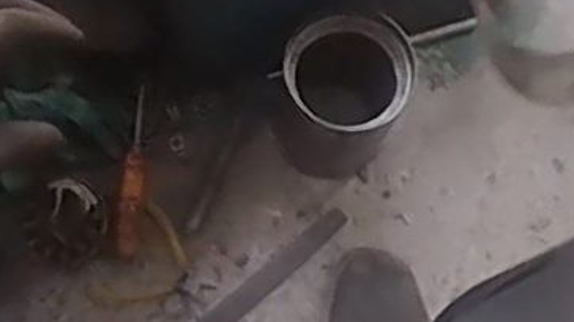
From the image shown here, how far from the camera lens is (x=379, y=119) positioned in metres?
0.805

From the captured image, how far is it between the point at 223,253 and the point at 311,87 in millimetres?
199

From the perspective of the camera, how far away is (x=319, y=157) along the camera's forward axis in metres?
0.923

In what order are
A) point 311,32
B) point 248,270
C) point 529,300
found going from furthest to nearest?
point 248,270 → point 311,32 → point 529,300

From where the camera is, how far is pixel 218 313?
2.911 feet

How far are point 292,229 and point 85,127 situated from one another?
0.239m

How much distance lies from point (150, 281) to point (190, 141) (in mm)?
149

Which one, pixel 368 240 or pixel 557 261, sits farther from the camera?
pixel 368 240

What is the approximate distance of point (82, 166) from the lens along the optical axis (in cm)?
92.1

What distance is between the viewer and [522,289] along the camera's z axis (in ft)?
1.498

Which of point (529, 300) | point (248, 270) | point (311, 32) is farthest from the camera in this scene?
point (248, 270)

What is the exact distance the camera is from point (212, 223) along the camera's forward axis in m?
0.918

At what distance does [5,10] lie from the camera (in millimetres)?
464

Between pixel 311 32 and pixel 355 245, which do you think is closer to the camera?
pixel 311 32

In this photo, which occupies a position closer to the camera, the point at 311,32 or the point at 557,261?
the point at 557,261

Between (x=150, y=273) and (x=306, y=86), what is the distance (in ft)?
0.821

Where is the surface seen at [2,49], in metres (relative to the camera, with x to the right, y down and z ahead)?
(-0.148, -0.058, 0.463)

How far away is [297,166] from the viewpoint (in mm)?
930

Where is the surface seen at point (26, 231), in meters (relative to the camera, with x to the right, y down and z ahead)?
(-0.260, 0.070, 0.887)

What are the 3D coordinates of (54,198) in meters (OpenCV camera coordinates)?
(-0.236, 0.038, 0.904)

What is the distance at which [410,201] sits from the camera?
3.109 feet

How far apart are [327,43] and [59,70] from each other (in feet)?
0.860

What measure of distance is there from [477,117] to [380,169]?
12.2 cm
